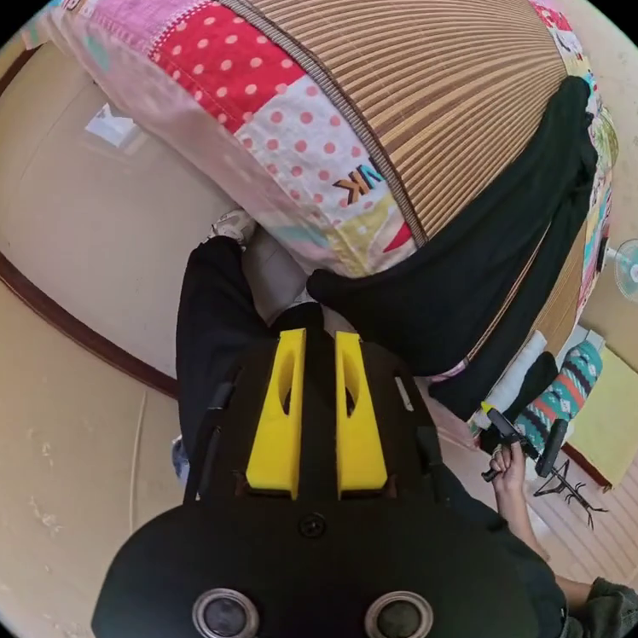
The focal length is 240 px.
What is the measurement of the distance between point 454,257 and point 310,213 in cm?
18.7

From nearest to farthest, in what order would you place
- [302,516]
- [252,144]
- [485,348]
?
[302,516] → [252,144] → [485,348]

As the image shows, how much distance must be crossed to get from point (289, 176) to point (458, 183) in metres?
0.20

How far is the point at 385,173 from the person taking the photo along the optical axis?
204mm

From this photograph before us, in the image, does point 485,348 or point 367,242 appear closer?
point 367,242

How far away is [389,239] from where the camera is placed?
248mm

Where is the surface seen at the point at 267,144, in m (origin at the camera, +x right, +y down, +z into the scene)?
(-0.047, -0.159, 0.185)

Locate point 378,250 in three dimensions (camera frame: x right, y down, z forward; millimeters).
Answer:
(65, -77, 257)

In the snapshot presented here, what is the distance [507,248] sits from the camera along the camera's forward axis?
0.30 meters

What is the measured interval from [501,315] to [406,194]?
0.40 meters

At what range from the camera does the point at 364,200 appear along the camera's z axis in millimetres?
217

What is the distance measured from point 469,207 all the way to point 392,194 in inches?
4.96

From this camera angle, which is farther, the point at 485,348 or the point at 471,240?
the point at 485,348

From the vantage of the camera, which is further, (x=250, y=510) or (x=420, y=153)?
(x=420, y=153)

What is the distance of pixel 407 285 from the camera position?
0.29 m

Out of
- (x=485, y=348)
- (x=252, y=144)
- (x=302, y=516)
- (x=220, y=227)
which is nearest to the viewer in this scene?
(x=302, y=516)

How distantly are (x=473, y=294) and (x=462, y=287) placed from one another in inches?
1.44

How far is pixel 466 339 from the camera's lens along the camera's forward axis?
378 millimetres

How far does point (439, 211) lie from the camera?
0.807 ft

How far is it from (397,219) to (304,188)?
0.10 metres

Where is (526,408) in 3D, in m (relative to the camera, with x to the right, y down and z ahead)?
(0.640, 0.260, 0.535)

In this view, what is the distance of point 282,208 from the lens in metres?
0.28

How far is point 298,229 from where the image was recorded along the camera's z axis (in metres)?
0.30
